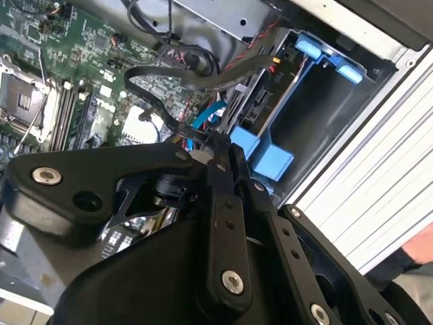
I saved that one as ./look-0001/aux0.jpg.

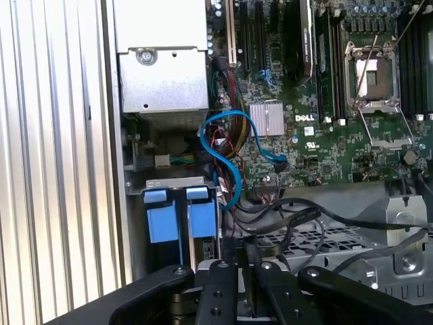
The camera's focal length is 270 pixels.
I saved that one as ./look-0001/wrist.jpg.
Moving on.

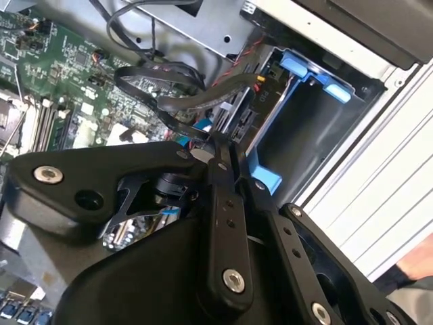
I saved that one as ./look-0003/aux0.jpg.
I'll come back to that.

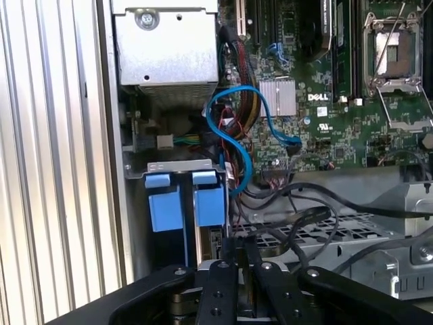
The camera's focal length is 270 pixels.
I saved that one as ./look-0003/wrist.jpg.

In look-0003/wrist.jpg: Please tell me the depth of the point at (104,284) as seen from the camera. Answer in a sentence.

From the lens, the point at (104,284) is about 0.337 m away.

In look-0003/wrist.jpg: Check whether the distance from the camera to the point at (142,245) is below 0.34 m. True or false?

true

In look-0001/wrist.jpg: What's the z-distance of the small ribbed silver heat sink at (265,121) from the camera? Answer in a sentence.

The camera sees the small ribbed silver heat sink at (265,121) at a depth of 0.347 m.

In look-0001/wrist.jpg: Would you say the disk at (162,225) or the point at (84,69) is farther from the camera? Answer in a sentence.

Comparing the point at (84,69) and the disk at (162,225), the more distant object is the point at (84,69).

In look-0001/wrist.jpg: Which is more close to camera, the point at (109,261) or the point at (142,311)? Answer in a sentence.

Between the point at (109,261) and the point at (142,311), the one closer to the camera is the point at (142,311).

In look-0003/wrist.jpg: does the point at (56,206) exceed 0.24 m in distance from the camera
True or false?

true

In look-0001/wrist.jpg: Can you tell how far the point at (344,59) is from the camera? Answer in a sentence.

The point at (344,59) lies at roughly 0.363 m from the camera.

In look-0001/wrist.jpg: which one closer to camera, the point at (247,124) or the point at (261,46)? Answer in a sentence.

Between the point at (247,124) and the point at (261,46), the one that comes first in depth is the point at (247,124).

